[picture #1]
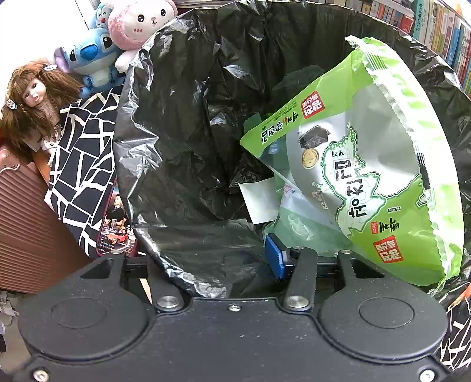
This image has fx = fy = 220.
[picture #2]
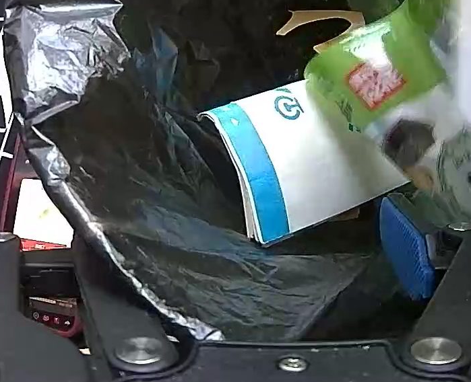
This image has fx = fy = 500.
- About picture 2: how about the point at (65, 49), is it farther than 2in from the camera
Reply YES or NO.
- YES.
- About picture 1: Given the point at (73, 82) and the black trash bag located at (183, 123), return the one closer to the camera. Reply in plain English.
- Looking at the point at (73, 82) and the black trash bag located at (183, 123), what sits nearer the lens is the black trash bag located at (183, 123).
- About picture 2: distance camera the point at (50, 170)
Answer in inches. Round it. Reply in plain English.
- The camera sees the point at (50, 170) at a depth of 4in.
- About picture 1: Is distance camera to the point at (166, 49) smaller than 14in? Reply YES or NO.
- YES.
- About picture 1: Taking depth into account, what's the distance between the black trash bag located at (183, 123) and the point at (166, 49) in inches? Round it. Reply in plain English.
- The vector from the black trash bag located at (183, 123) to the point at (166, 49) has a length of 3in.
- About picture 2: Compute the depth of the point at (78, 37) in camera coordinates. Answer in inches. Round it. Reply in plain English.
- Relative to the camera, the point at (78, 37) sits at a depth of 4in.
